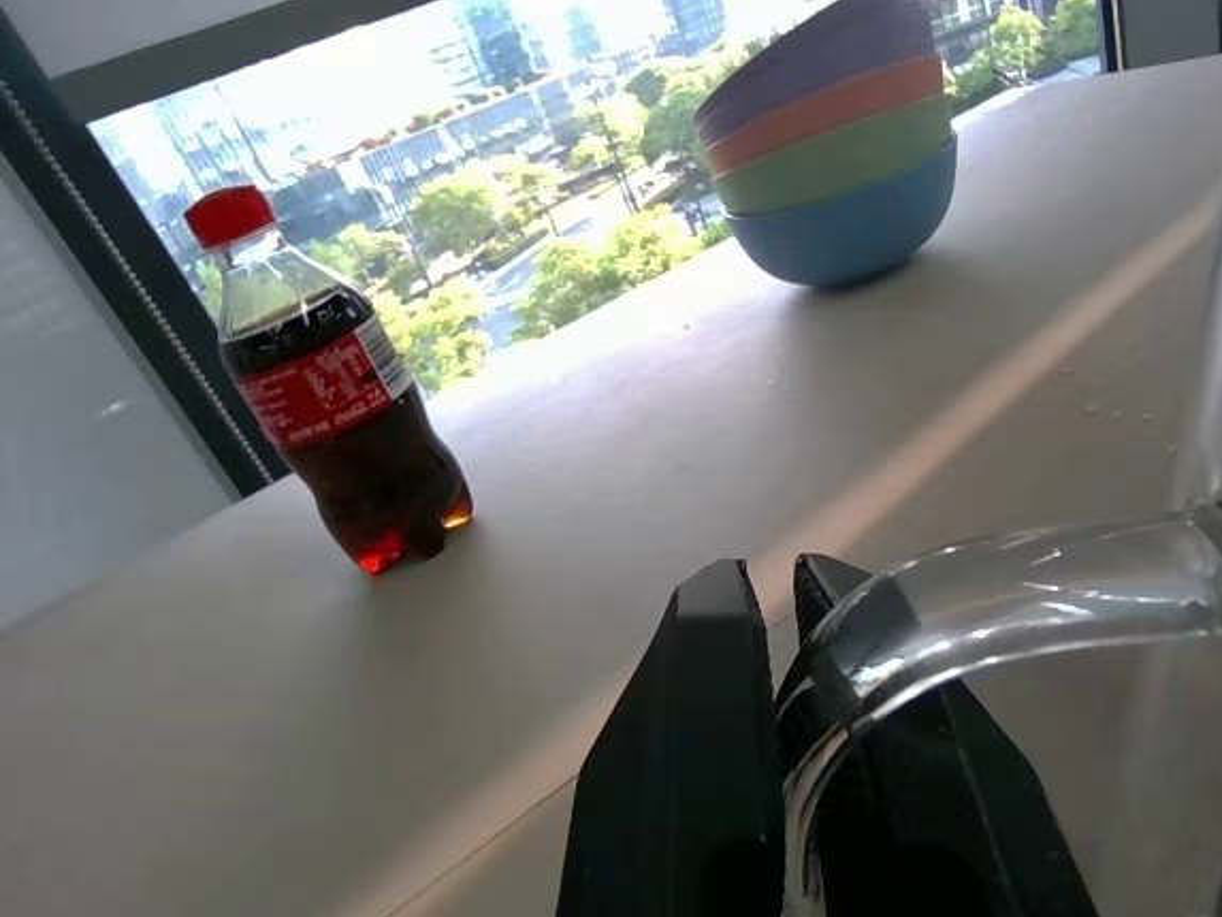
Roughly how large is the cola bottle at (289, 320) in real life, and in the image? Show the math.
Physical span ≈ 14.9 cm
Edge pixels: (213, 194), (429, 554)
Span in pixels = √((429 - 213)² + (554 - 194)²) = 420 px
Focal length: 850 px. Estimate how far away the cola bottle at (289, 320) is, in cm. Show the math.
Depth = focal length × physical span / span in pixels = 850 × 14.9 / 420 = 30.2 cm
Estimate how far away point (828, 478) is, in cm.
28.1
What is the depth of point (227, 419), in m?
0.66
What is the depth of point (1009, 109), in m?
0.67
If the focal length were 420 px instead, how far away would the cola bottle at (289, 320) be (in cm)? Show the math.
Depth = focal length × physical span / span in pixels = 420 × 14.9 / 420 = 14.9 cm
